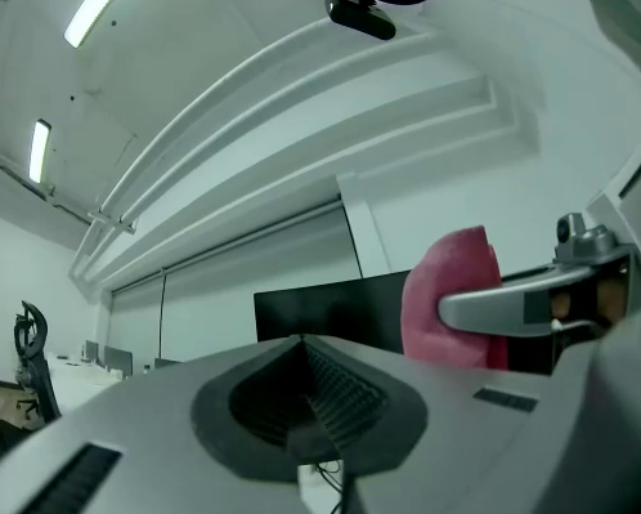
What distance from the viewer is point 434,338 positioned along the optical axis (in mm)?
140

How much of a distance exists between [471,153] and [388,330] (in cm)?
83.6

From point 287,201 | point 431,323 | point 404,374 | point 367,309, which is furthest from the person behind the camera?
point 287,201

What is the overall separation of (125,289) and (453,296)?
10.836 ft

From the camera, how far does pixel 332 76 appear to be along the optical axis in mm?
605

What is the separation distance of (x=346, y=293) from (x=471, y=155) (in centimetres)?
83.0

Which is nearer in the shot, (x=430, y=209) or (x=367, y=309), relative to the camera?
(x=367, y=309)

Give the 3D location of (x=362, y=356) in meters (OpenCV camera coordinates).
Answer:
(0.021, 0.048, 0.090)

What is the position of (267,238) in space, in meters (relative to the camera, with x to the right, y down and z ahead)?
(-0.336, -0.112, 1.188)

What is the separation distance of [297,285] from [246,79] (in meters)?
0.98

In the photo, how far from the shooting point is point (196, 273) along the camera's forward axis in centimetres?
137.1

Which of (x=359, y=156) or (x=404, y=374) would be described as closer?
(x=404, y=374)

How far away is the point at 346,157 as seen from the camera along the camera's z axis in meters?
0.87

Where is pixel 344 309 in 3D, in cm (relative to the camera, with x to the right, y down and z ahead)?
(4.8, 10.5, 38.3)

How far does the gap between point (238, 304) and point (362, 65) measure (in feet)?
4.57

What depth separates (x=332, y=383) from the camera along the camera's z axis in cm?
8.5

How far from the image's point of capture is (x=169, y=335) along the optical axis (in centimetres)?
132.1

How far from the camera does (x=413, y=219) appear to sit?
2.344 feet

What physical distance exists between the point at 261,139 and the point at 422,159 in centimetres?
87.4

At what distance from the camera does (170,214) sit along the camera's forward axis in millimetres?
1189

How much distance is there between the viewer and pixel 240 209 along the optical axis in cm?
105.5

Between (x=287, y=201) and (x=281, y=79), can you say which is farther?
(x=281, y=79)

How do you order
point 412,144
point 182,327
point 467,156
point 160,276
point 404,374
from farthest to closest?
point 160,276 → point 182,327 → point 412,144 → point 467,156 → point 404,374
